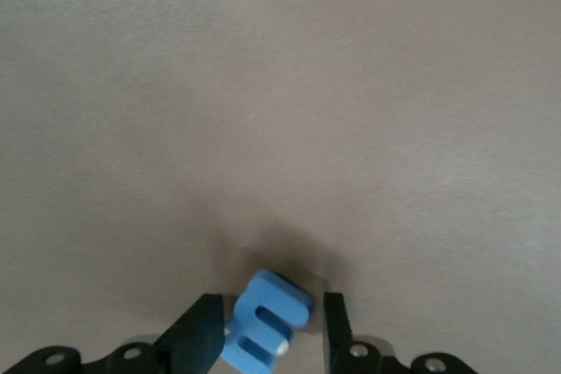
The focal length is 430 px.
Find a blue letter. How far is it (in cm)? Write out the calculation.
Position in the image: (265, 326)
Opposite edges: (233, 367), (291, 282)
Size in the image = √((291 - 233)² + (367 - 282)²) = 103 px
Actual size ≈ 3.5 cm
Depth = focal length · actual size / size in the image = 430 · 3.5 / 103 = 14.6 cm
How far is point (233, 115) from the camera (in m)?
0.151
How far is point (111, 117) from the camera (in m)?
0.150
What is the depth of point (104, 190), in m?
0.153
